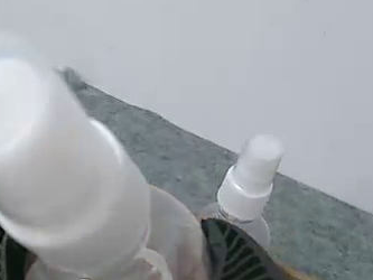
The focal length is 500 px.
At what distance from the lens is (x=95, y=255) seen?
93mm

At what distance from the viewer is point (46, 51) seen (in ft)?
1.838

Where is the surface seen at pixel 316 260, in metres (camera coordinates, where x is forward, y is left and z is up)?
(0.391, -0.095, -0.089)

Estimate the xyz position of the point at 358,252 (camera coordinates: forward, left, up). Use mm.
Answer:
(405, -129, -85)

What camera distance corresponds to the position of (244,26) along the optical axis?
42.5cm

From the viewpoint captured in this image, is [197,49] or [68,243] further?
[197,49]

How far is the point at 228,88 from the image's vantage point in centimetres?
46.1

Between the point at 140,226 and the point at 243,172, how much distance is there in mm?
145

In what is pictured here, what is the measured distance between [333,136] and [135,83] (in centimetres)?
19.8

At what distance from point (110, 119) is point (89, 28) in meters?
0.099

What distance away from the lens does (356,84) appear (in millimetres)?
403

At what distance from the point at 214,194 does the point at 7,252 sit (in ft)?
1.110

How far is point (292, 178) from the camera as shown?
46.8 centimetres

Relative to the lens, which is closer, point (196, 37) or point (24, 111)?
point (24, 111)

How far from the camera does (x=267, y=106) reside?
0.449 meters

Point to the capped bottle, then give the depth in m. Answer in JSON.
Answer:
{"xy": [246, 179], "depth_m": 0.240}

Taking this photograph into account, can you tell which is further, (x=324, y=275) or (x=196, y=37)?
(x=196, y=37)

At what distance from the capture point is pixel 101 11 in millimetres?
494
